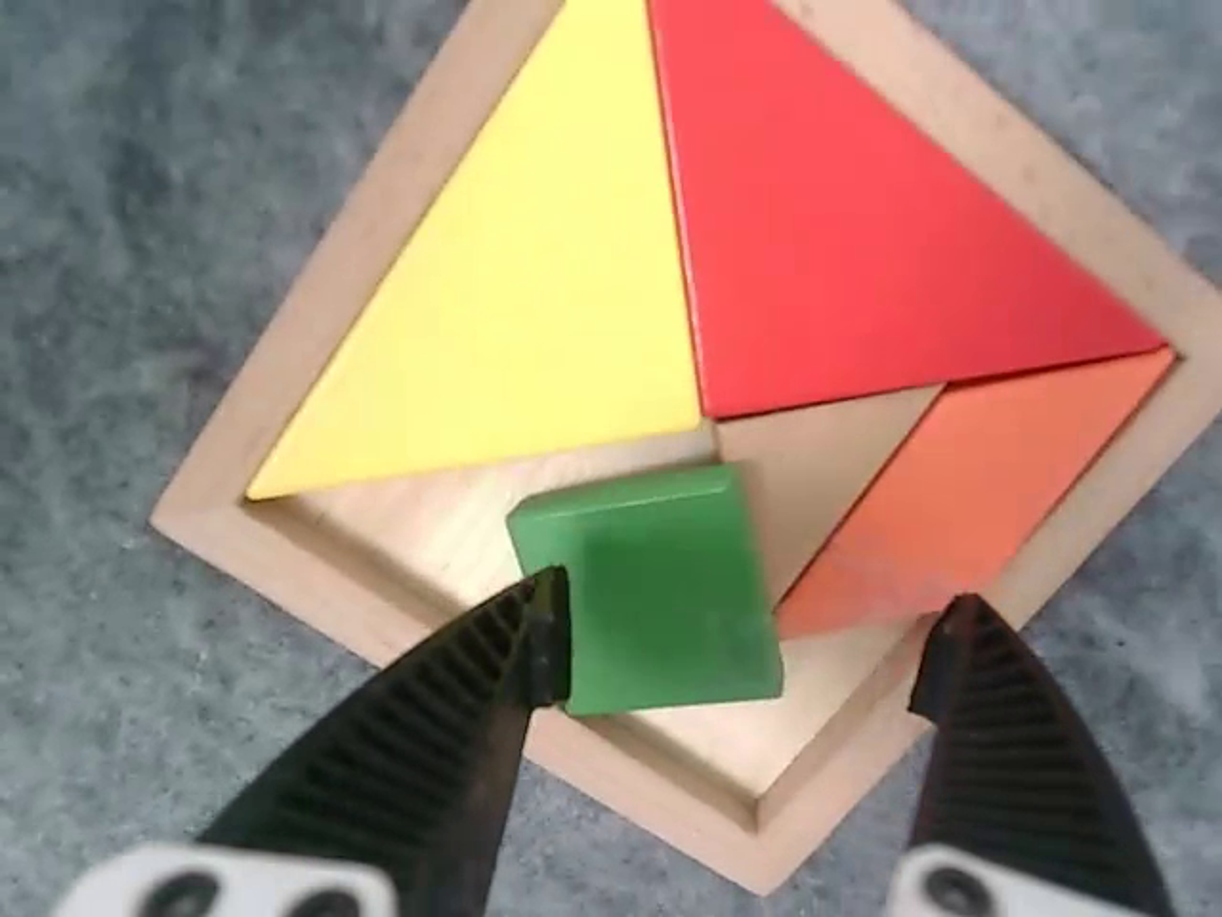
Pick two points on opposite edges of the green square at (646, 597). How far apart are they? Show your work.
True span ≈ 3.5 cm
Opposite edges: (621, 479), (669, 705)
Span in pixels = √((669 − 621)² + (705 − 479)²) = 231 px
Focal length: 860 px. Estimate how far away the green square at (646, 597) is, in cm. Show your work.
Depth = focal length × true span ÷ span in pixels = 860 × 3.5 ÷ 231 = 13.0 cm
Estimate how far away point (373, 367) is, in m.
0.122
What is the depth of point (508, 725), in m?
0.102
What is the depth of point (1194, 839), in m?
0.159
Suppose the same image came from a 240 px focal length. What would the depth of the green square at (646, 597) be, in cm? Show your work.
Depth = focal length × true span ÷ span in pixels = 240 × 3.5 ÷ 231 = 3.6 cm
